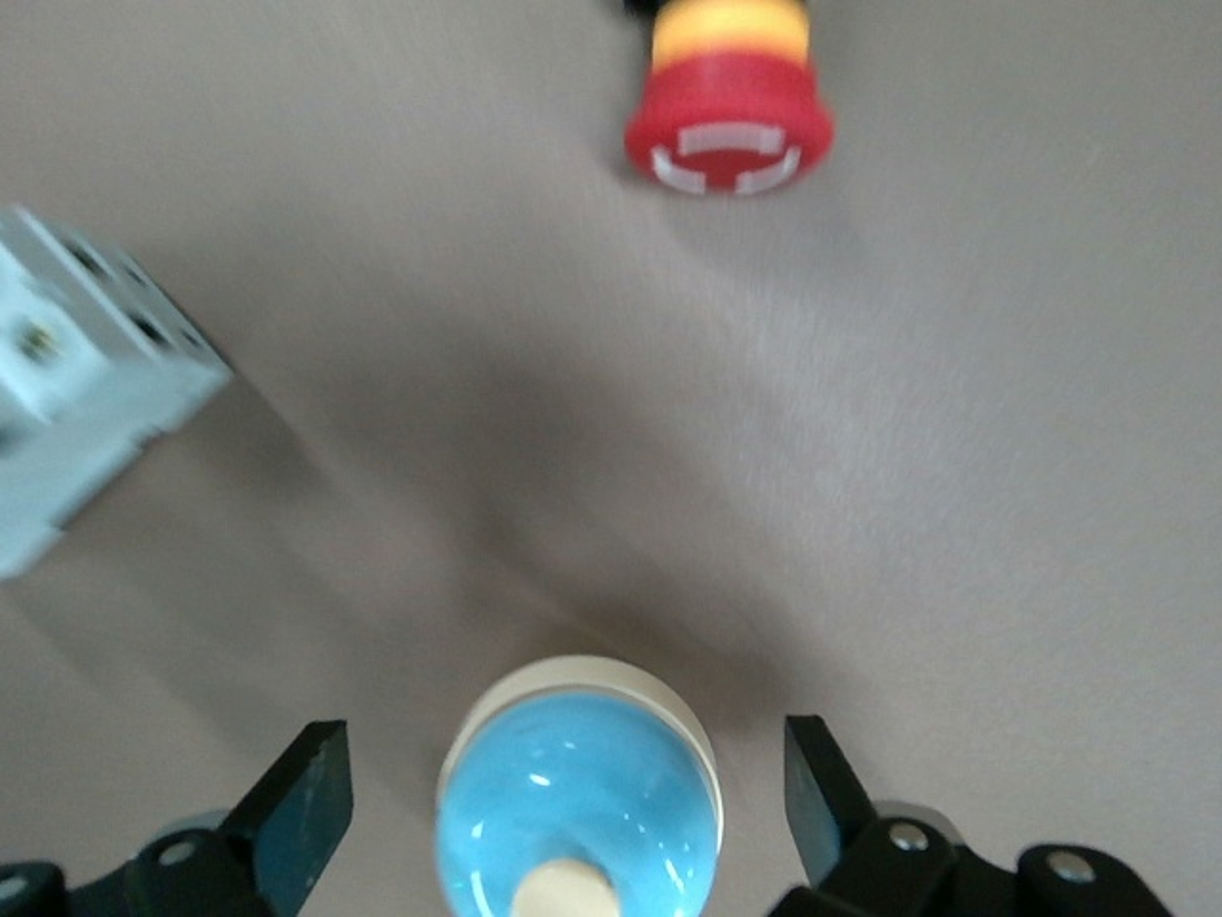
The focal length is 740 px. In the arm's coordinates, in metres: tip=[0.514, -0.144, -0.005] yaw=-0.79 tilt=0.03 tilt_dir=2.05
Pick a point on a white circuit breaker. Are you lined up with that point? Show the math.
White circuit breaker: at (107, 367)
Going straight down, the gripper lands at: (566, 730)
Error right in the image ≈ -0.074 m
Error up in the image ≈ 0.080 m
Image right, in the arm's axes = (cos(yaw), sin(yaw)) = (cos(-0.79), sin(-0.79)) = (0.704, -0.710)
Image up, in the arm's axes = (-sin(yaw), cos(yaw)) = (0.710, 0.704)
Move = error right · image right + error up · image up = -0.074 · (0.704, -0.710) + 0.080 · (0.710, 0.704) = (0.005, 0.109) m
New position = tip + move = (0.514, -0.144) + (0.005, 0.109) = (0.519, -0.035) m
Length of the move = √(0.005² + 0.109²) = 0.109 m
Lined up (within 0.02 m)? 0.109 ≥ 0.02, so no
